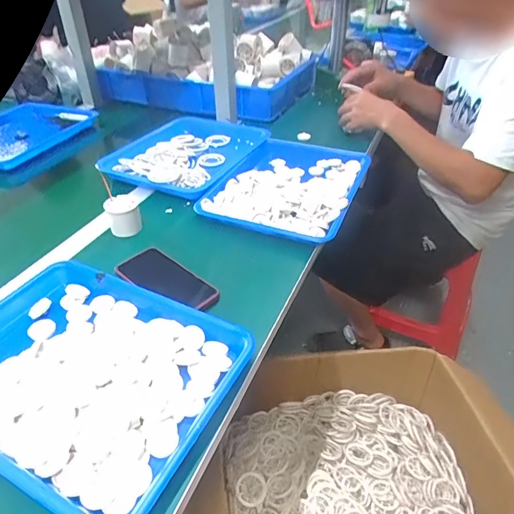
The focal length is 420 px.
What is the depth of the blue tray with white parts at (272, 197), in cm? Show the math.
Edge pixels: (196, 201), (337, 231)
Real size: about 28.7 cm
Apparent size = sqrt((337 - 196)^2 + (231 - 201)^2) = 144 px
Depth = focal length * real size / apparent size = 420 * 28.7 / 144 = 83.7 cm
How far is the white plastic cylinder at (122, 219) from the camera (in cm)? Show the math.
Edge pixels: (117, 195), (131, 237)
Real size: about 7.5 cm
Apparent size = sqrt((131 - 117)^2 + (237 - 195)^2) = 44 px
Depth = focal length * real size / apparent size = 420 * 7.5 / 44 = 71.6 cm
